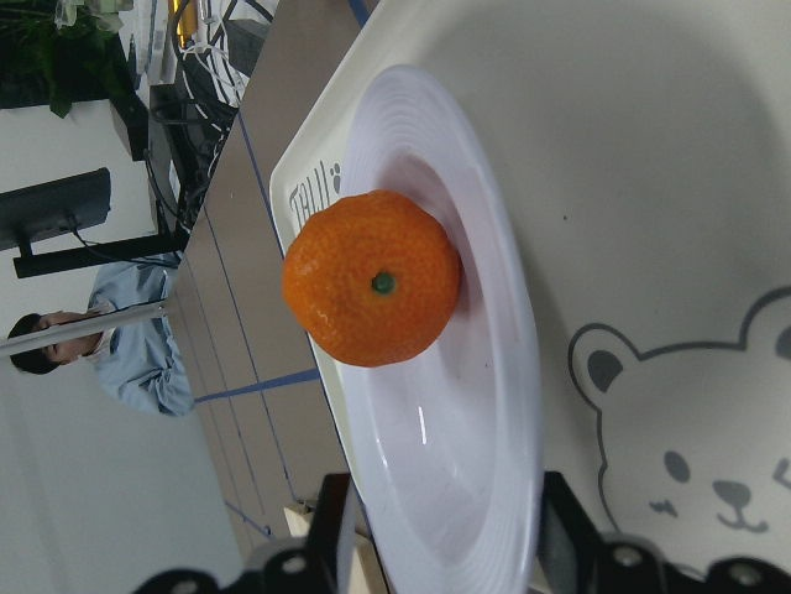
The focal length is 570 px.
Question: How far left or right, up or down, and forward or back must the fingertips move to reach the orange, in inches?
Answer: left 0.9, up 2.6, forward 2.2

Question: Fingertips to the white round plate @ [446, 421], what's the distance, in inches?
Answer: 4.7

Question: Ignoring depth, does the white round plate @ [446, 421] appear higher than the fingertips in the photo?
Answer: yes

